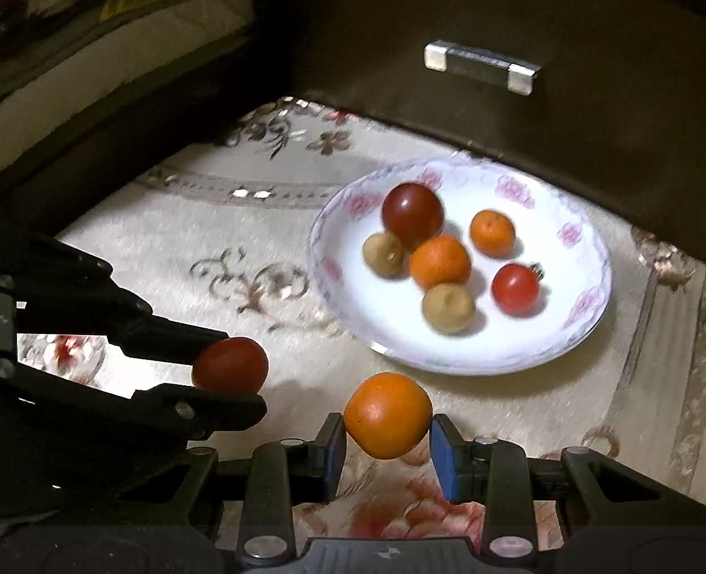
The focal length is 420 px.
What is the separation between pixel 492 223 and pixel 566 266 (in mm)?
55

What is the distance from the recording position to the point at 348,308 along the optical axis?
0.740ft

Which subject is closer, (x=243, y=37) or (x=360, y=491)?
(x=360, y=491)

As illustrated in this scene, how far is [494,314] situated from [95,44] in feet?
1.350

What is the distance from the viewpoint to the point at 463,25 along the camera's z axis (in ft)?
0.899

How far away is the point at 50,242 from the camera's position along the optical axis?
14.0cm

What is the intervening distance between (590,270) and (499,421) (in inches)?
4.29

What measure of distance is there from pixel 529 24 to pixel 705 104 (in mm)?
137

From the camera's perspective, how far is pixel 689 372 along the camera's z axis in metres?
0.196

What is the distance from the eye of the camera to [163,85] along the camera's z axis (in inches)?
14.53

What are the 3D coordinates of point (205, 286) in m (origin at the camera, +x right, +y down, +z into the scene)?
(-0.100, -0.001, 0.272)

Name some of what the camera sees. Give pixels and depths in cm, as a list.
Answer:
- orange [387, 413]: 12.9 cm
- white plate [552, 342]: 19.5 cm

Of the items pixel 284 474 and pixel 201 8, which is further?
pixel 201 8

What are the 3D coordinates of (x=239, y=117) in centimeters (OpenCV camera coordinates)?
(-13.2, -19.3, 43.9)

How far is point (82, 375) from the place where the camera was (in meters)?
0.226

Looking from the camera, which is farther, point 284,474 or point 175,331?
point 175,331

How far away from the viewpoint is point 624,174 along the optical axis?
262 mm

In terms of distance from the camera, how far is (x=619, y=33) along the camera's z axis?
200mm
